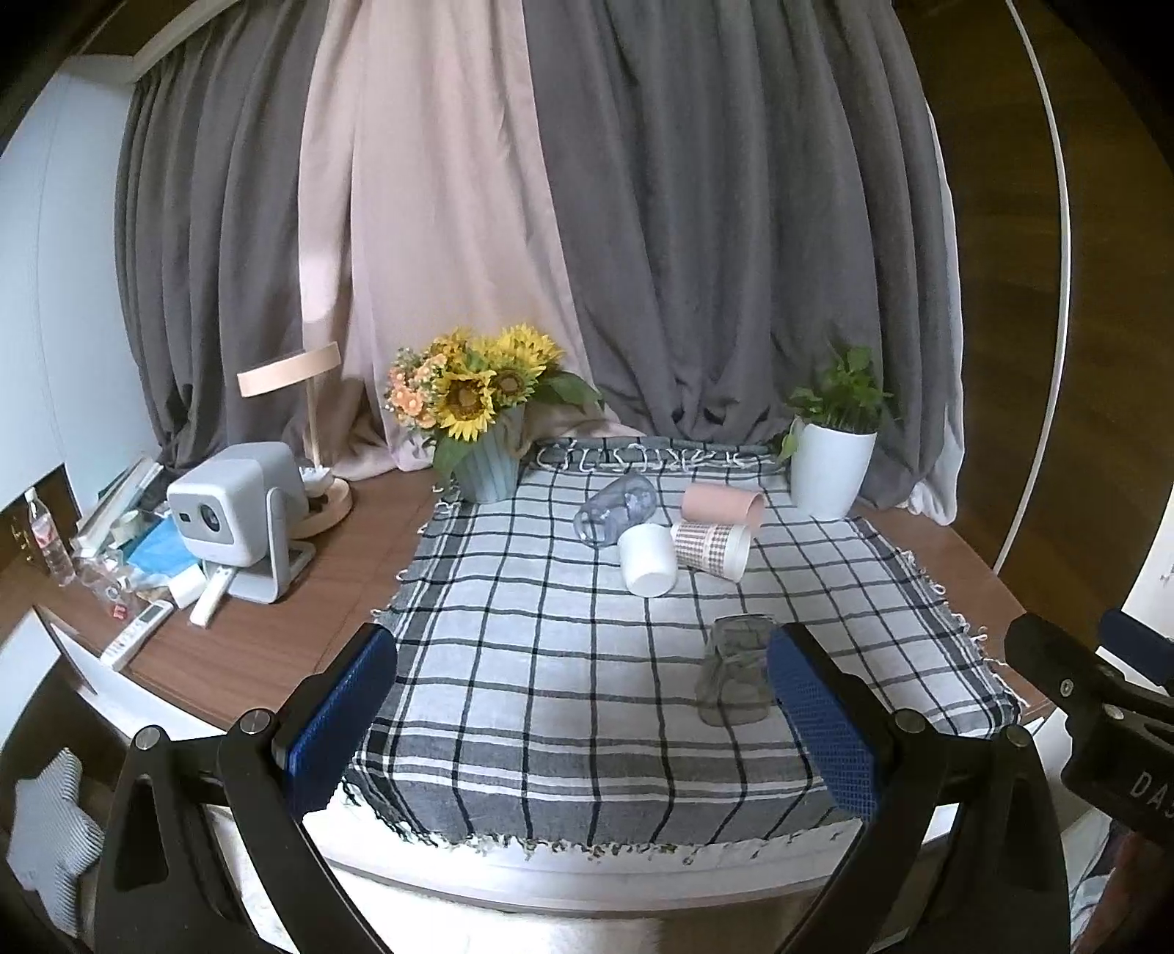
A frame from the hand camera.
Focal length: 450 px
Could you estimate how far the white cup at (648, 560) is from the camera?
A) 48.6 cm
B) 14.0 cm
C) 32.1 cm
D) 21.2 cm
A
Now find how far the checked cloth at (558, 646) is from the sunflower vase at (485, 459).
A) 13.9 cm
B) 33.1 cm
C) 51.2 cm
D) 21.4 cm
B
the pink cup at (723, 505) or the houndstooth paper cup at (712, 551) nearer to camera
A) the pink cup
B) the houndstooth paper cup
B
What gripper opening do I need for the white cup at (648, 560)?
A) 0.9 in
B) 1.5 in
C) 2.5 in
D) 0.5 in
C
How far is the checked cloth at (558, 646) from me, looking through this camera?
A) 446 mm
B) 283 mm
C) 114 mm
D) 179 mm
A
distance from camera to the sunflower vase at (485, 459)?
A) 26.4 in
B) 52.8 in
A
